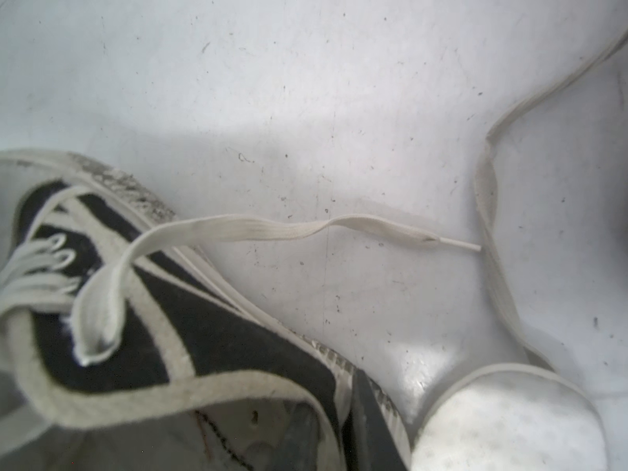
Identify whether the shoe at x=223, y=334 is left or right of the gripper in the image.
With the gripper as reference, the shoe at x=223, y=334 sits to the left.
